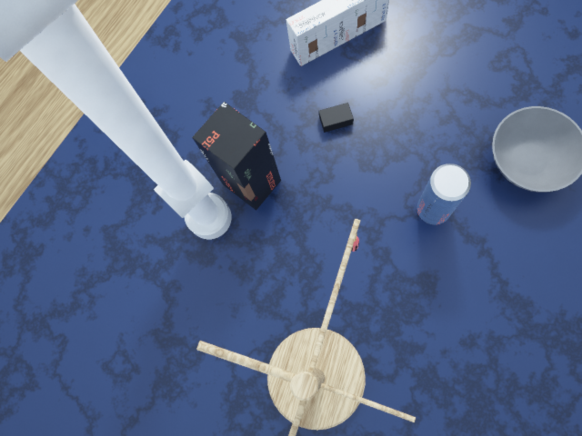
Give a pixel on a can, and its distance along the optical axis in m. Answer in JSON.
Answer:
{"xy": [443, 193], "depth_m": 0.697}

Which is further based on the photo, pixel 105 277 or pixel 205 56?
pixel 205 56

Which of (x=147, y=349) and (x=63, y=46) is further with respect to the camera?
(x=147, y=349)

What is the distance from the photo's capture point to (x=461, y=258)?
0.805m

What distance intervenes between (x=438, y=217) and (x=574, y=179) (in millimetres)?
206

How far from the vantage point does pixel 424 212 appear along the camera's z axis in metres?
0.790

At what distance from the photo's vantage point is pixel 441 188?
69.9cm

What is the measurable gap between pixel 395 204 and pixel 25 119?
1.370m

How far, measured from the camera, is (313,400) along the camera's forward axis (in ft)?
2.480

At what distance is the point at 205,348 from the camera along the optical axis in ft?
1.833

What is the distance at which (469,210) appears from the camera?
0.824 m

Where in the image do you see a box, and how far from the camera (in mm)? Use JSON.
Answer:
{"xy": [332, 25], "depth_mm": 856}

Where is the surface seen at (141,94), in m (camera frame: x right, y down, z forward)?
(-0.265, -0.220, 0.930)

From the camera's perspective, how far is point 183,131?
0.903 meters

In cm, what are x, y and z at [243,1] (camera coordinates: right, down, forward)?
(-8.8, -39.8, 96.3)

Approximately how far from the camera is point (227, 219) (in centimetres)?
82.6

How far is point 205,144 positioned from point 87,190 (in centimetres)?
31.7

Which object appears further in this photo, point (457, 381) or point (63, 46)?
point (457, 381)

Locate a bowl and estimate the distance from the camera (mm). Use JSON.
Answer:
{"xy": [538, 149], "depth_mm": 836}

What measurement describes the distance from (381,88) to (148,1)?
120.3 cm
